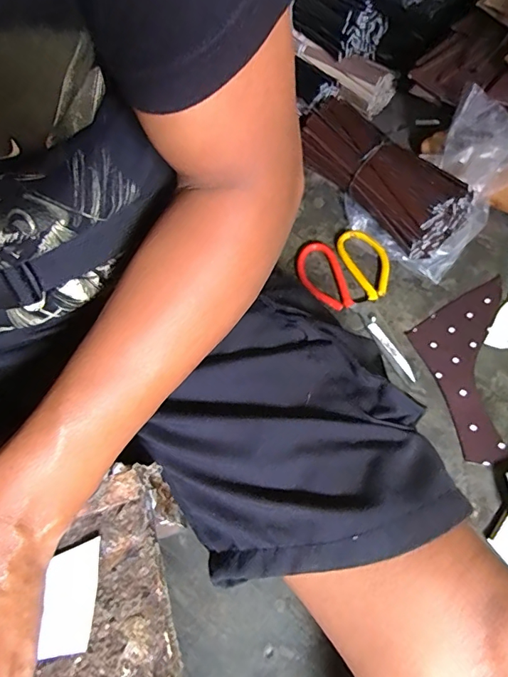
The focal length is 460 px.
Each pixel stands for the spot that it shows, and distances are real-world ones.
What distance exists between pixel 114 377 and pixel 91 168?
12.7 cm

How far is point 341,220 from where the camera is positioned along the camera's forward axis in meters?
0.600

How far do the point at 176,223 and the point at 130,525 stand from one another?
7.45 inches

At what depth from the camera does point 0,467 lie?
23.7 cm

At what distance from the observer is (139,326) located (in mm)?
260

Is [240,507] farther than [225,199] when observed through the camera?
Yes

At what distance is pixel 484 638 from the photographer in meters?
0.251

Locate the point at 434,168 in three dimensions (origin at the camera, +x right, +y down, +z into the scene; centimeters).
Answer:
(20.8, -19.5, 53.4)

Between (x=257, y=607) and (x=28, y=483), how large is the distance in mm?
272

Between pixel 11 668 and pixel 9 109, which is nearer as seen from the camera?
pixel 9 109

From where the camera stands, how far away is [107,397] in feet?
0.821

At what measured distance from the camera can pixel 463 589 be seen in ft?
0.854

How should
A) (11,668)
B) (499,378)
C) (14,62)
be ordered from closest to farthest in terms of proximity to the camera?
1. (14,62)
2. (11,668)
3. (499,378)

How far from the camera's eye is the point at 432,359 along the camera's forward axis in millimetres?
506

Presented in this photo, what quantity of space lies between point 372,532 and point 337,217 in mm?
429

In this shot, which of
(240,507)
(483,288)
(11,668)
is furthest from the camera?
(483,288)

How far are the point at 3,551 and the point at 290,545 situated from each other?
0.167 meters

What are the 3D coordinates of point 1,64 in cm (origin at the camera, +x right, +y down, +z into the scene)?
(-9.2, -10.0, 16.9)

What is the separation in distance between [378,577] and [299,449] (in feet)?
0.282

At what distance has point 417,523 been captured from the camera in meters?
0.276

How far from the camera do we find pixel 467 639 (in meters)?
0.253

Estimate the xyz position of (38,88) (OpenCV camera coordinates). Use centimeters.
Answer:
(-8.8, -10.2, 18.9)
